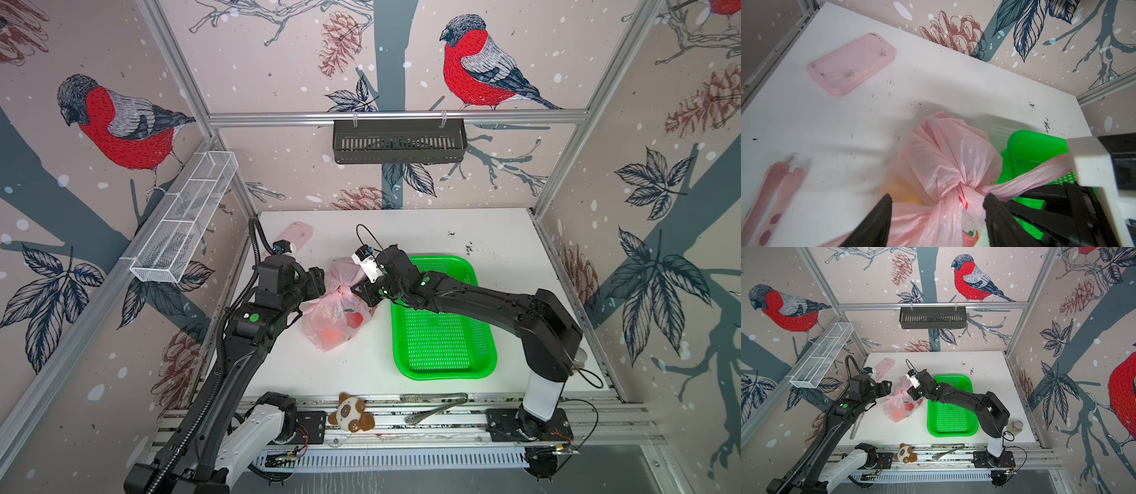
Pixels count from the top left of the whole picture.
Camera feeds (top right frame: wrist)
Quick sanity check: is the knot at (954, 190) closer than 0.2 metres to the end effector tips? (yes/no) yes
